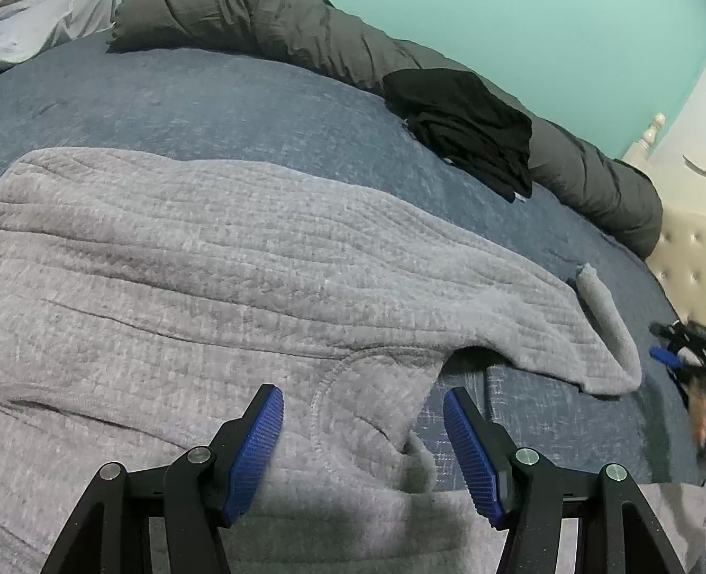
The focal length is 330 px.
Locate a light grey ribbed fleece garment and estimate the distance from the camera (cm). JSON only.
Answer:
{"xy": [160, 280], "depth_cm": 13.4}

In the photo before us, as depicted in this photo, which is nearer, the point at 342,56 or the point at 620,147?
the point at 342,56

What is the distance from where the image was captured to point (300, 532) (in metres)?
0.097

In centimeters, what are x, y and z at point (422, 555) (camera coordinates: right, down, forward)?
(2.9, 11.8, 10.3)

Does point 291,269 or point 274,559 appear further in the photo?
point 291,269

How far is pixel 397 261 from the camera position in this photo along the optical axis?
0.733 ft

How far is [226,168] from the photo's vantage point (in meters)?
0.221

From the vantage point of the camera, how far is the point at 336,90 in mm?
553

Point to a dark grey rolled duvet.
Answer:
(277,22)

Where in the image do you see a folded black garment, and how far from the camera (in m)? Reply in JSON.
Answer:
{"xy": [467, 126], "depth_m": 0.544}

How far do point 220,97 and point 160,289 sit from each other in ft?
1.185

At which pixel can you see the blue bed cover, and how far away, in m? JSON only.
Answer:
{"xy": [233, 106], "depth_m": 0.358}

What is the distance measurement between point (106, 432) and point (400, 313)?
0.493 feet

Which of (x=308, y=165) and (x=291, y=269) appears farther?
(x=308, y=165)

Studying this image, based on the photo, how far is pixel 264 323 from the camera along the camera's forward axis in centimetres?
14.3

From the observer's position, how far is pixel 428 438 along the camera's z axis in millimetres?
167

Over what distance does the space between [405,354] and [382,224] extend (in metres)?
0.118

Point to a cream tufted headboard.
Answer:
(704, 259)

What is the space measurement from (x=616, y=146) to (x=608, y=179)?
420 millimetres

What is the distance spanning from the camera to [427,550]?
105 millimetres

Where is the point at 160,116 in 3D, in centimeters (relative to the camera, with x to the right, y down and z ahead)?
(-22.1, -19.6, 28.4)

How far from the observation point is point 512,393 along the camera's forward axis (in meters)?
0.212
